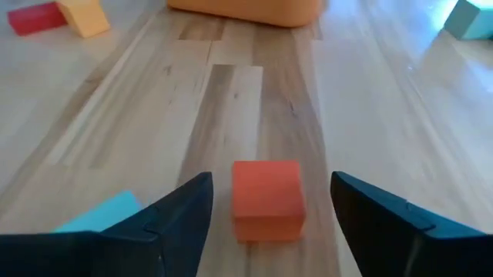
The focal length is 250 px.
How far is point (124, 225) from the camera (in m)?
0.063
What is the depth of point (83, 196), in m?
0.139
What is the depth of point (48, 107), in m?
0.186
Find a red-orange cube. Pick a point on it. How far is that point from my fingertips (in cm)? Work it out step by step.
Where the fingertips would meet: pixel (275, 182), depth ≈ 10.9 cm
Red-orange cube: pixel (266, 198), depth ≈ 10.7 cm
Forward = object depth − fingertip depth = 10.7 − 10.9 = -0.2 cm
Right of the fingertips ≈ -0.4 cm
Down from the fingertips ≈ 0.6 cm
Straight-line distance = √(forward² + right² + down²) = √((-0.2)² + (-0.4)² + 0.6²) = 0.7 cm
